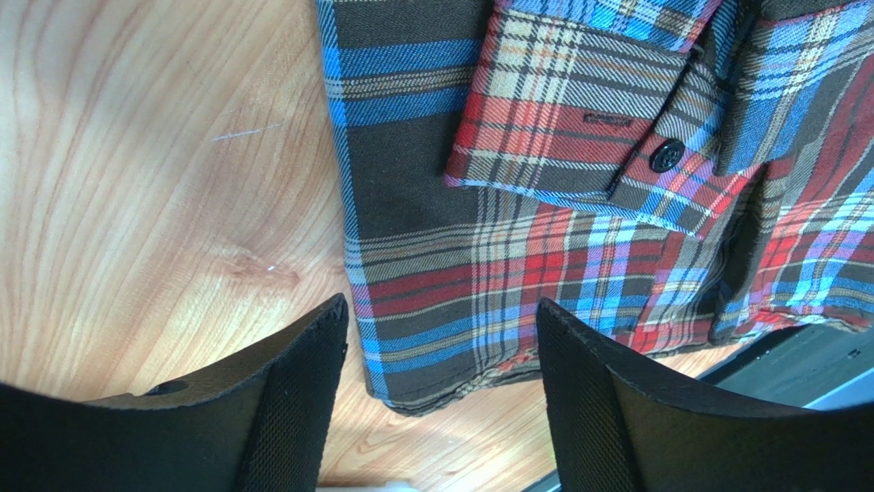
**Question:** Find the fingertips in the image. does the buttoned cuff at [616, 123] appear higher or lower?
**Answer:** In the image, the buttoned cuff at [616, 123] appears higher than the fingertips.

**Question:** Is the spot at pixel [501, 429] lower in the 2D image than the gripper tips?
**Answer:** Yes.

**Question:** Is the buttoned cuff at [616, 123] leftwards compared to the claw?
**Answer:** No

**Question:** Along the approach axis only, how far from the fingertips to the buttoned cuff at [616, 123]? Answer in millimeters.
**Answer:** Still 41 mm.

